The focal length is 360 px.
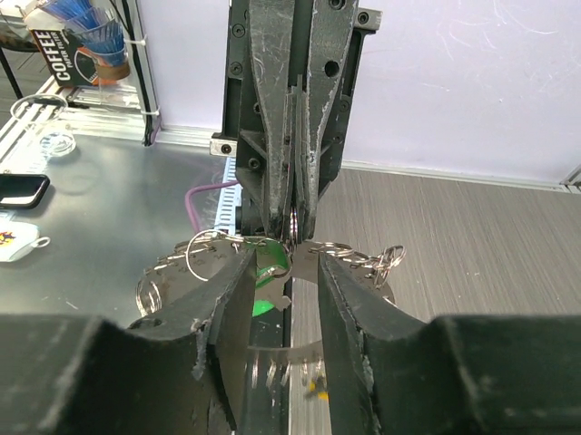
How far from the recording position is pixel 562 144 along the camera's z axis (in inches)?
32.30

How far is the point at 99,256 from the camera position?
21.92 inches

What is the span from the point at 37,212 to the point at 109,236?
0.439 feet

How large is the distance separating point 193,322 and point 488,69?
0.79 meters

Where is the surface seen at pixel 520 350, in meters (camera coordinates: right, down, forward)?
(0.021, 0.012, 0.033)

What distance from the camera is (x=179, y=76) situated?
2.231ft

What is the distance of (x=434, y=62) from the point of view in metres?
0.67

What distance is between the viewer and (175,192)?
662 mm

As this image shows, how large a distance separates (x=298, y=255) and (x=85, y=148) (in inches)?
27.79

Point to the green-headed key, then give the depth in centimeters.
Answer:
[269,272], 15.9 centimeters

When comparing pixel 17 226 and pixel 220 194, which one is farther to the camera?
pixel 220 194

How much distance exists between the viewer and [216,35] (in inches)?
24.52

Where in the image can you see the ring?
(363, 258)

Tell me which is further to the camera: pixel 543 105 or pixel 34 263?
pixel 543 105

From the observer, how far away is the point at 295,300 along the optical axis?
21.99 inches

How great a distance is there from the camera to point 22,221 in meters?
0.58

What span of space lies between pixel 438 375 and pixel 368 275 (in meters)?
0.14

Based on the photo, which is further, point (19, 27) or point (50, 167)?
point (19, 27)

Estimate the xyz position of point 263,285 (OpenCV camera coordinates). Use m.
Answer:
(-0.013, 0.031, 0.164)
